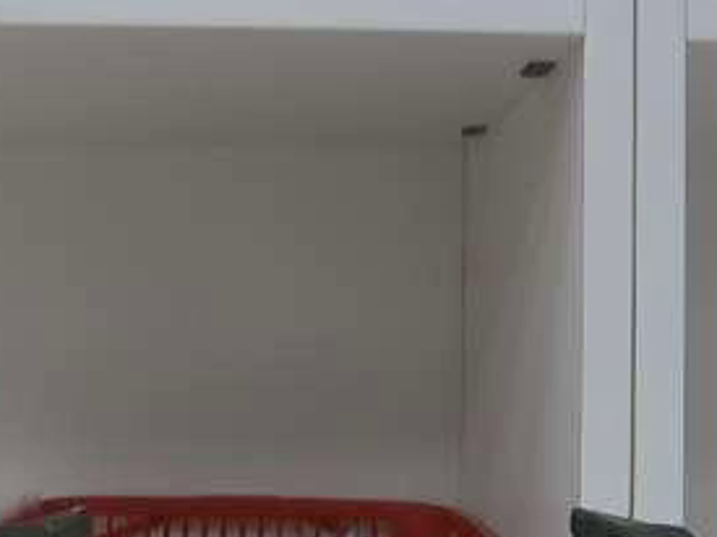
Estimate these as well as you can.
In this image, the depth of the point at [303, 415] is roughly 23.9 inches.
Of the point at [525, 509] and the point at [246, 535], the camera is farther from the point at [246, 535].
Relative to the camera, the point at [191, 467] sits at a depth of 23.6 inches.
